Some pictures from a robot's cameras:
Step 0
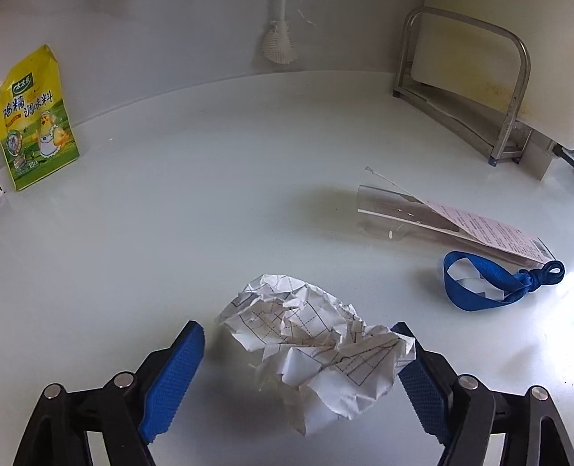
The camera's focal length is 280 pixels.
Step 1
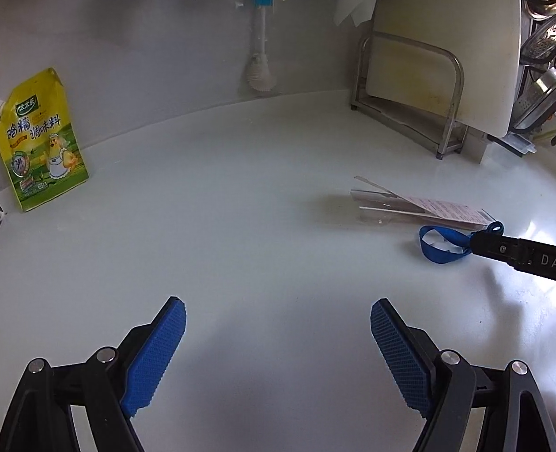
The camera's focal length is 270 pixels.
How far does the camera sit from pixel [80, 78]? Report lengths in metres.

around 0.249 m

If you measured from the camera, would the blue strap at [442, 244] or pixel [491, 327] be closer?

pixel [491, 327]

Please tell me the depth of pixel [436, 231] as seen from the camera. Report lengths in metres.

around 0.233 m

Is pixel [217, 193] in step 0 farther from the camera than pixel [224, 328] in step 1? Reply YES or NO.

YES

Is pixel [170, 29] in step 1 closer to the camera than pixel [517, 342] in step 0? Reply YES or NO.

NO

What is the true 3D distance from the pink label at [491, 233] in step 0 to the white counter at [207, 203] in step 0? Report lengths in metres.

around 0.215 m

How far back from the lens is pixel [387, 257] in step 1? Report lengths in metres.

around 0.222 m

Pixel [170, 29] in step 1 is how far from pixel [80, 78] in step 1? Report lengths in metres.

around 0.139 m

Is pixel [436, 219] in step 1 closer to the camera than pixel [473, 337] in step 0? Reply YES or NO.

NO

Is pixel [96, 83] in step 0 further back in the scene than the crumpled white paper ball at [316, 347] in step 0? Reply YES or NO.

YES

